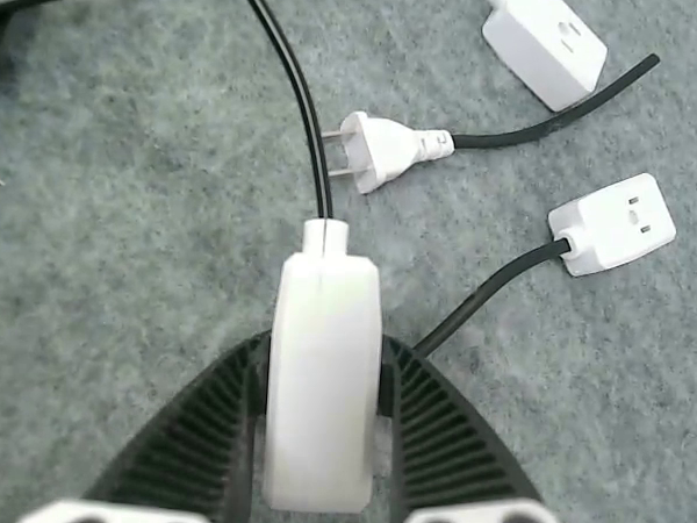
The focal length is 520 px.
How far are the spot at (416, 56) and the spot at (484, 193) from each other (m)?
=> 0.058
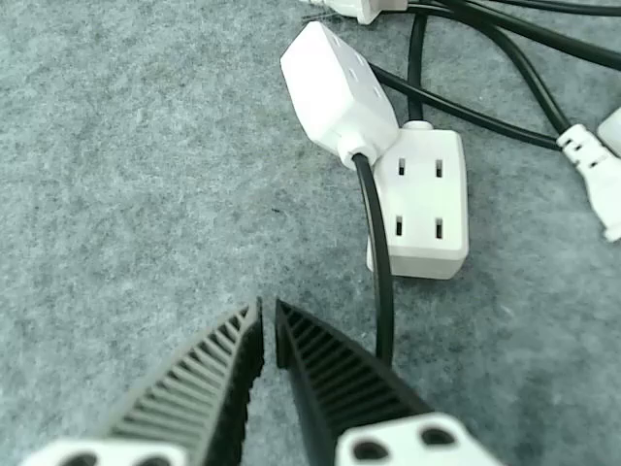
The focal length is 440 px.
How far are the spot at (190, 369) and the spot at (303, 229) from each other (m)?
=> 0.076
